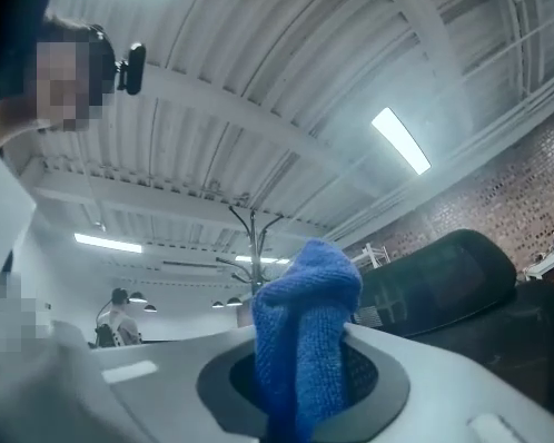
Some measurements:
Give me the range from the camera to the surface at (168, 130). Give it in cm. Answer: 164.9 cm or so.
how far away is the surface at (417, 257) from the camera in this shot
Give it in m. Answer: It's roughly 0.267 m from the lens.
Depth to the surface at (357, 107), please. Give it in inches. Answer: It's roughly 60.5 in from the lens.
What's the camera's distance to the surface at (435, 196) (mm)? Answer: 1971 mm, roughly.
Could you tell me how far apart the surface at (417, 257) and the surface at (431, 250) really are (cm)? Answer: About 3.2 cm, straight-line.
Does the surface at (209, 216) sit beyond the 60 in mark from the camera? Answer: Yes.
